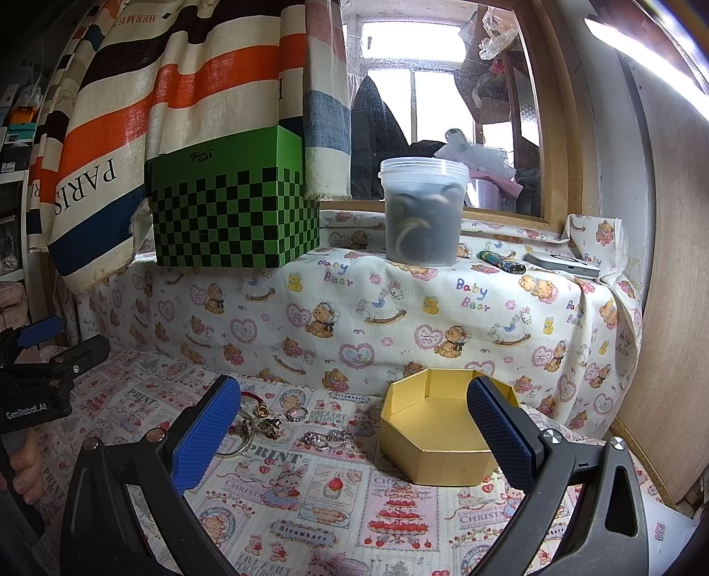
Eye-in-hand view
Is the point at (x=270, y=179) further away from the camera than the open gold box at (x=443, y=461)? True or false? True
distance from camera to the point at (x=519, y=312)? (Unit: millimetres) 228 mm
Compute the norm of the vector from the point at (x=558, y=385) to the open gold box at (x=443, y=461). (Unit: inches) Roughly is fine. 8 in
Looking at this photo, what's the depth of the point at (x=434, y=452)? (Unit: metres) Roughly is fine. 0.16 m
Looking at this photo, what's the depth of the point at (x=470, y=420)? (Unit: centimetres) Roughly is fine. 23 cm
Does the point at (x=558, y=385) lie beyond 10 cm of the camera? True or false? True
